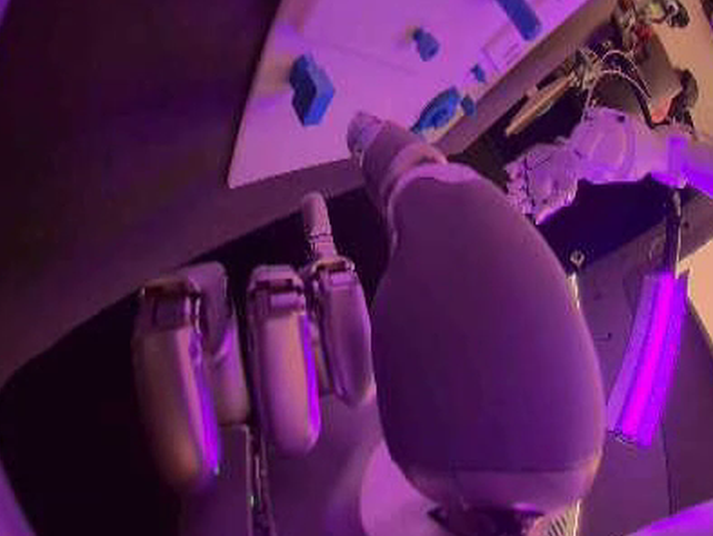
1. Measure the small blue knob at pixel [313, 89] for me, longest side.
Maybe 31 mm.
